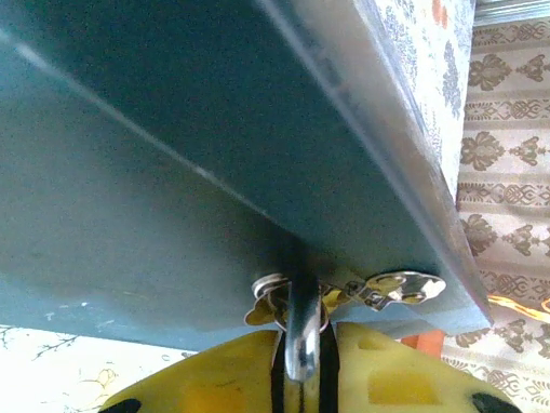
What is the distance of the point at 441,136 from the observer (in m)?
0.537

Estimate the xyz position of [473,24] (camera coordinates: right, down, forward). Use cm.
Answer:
(33.3, -30.5, 67.6)

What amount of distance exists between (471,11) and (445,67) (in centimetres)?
20.1

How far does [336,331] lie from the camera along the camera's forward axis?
0.086 meters

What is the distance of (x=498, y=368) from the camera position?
1.968ft

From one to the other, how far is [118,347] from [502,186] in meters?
0.651

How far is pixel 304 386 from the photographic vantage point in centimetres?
6.6

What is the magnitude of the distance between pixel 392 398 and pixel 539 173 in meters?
0.682

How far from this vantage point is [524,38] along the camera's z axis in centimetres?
67.4

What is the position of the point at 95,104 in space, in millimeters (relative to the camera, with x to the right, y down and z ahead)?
(-20, -12, 48)

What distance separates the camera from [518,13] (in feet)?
2.213

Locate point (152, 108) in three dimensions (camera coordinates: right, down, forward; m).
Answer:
(-0.014, -0.011, 0.048)

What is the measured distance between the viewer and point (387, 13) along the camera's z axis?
35.7 centimetres

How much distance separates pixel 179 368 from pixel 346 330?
0.033 m

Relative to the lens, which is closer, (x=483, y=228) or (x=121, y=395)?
(x=121, y=395)

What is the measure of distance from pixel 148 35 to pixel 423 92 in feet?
1.528

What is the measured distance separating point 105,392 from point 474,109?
2.341ft

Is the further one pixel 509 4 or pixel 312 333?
pixel 509 4

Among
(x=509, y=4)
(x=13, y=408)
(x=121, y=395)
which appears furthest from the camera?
(x=509, y=4)

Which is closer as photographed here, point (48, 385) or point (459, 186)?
point (48, 385)

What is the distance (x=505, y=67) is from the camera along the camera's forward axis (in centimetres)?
68.3

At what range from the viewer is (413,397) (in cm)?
6.9

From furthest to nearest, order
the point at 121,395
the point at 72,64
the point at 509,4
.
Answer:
the point at 509,4
the point at 121,395
the point at 72,64
